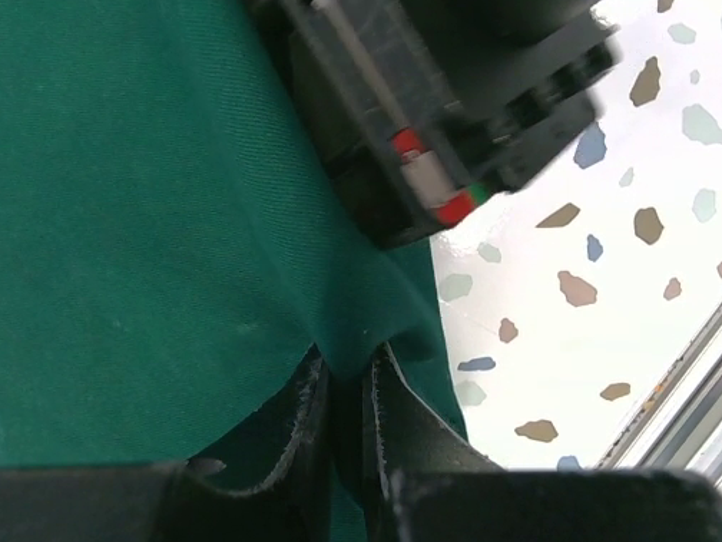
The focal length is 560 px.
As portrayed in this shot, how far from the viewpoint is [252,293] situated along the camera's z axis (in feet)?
0.620

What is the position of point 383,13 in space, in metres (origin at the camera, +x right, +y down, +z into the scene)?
(0.003, -0.040, 0.085)

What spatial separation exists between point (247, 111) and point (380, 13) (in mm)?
55

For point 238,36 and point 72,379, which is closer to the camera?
point 238,36

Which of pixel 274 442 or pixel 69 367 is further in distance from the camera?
pixel 69 367

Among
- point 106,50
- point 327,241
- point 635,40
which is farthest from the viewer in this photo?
point 635,40

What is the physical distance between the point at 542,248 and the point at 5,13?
0.209 meters

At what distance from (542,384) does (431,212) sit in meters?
0.170

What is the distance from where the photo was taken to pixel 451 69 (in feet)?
0.286

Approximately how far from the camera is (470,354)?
0.792 feet

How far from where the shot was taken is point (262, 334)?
19.3 centimetres

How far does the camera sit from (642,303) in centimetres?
23.5

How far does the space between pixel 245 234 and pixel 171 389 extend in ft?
0.216

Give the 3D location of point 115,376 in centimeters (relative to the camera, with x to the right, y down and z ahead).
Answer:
(-9.0, 3.8, 20.8)

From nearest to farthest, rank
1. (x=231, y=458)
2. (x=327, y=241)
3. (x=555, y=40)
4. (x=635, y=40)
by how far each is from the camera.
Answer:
(x=231, y=458), (x=555, y=40), (x=327, y=241), (x=635, y=40)

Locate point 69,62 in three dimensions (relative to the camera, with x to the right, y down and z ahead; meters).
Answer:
(-0.094, -0.067, 0.180)

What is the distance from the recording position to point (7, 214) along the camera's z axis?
19.9 cm

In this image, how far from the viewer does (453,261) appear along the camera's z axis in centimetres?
23.1

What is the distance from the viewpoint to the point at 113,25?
0.568 ft

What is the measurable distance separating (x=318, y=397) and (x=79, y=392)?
14.7 centimetres

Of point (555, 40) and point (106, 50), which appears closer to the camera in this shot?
point (555, 40)

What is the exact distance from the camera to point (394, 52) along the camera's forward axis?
88 mm

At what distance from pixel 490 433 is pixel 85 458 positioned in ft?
0.550
